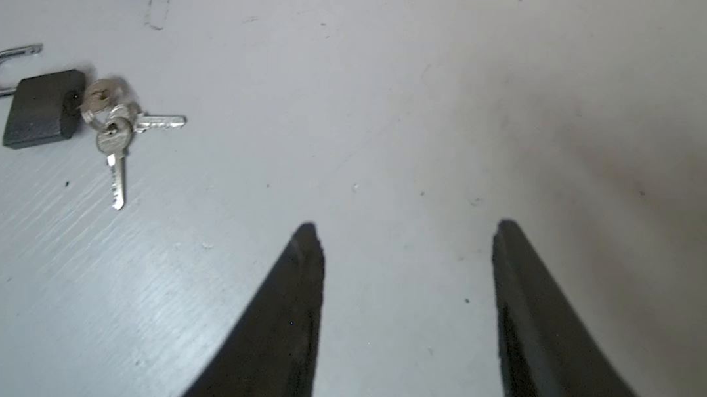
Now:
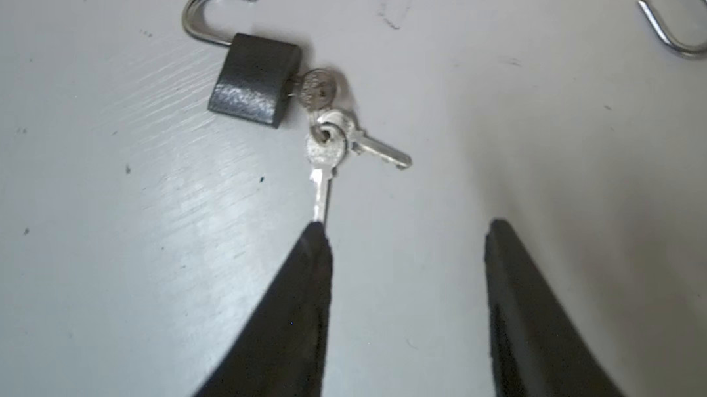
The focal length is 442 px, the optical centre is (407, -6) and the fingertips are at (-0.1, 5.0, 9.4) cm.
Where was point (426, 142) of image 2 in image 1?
[197, 100]
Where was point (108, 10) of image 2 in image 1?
out of view
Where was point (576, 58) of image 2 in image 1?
out of view
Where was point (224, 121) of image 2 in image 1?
[25, 152]
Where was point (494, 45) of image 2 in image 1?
[237, 12]
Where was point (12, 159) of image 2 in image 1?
out of view
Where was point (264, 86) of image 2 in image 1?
[47, 109]
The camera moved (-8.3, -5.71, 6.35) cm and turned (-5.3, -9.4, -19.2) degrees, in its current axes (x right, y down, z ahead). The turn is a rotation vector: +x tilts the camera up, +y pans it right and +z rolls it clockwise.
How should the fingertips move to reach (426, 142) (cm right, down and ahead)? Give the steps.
In image 1: (197, 100)
Lens distortion: small
With the camera's turn undone = (197, 100) rotated by (5.3, 9.4, 19.2) degrees = (266, -5)
Shift in x = 266 - 426 = -160 px
Pixels from centre = 266 - 407 = -141 px
Depth = (focal length × move right - pixels from centre × move ahead) / shift = (442 × (-8.3) - (-141) × 6.35) / (-160) = (-3668.6 - (-895.35)) / (-160) = -2773.25 / (-160) = 17.3 cm
Right of the camera ≈ 0.7 cm
Down from the camera ≈ 5.5 cm
From the fingertips = (right, down, depth) - fingertips = (0.7, 5.5, 17.3) - (-0.1, 5.0, 9.4) = (0.8, 0.5, 7.9) cm
Would closing now pinch that exact spot? no
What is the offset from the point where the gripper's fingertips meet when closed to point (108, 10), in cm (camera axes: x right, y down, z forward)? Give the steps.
In image 1: out of view, so can't triangulate
Depth by eye ≈ 20.8 cm
Right of the camera = (x - centre x) × depth / focal length = (108 - 407) × 20.8 / 442 = -14.1 cm
Down from the camera = (y - centre y) × depth / focal length = (10 - (-6)) × 20.8 / 442 = 0.8 cm
From the fingertips = (right, down, depth) - fingertips = (-14.1, 0.8, 20.8) - (-0.1, 5.0, 9.4) = (-14.0, -4.2, 11.4) cm
Would closing now pinch that exact spot? no
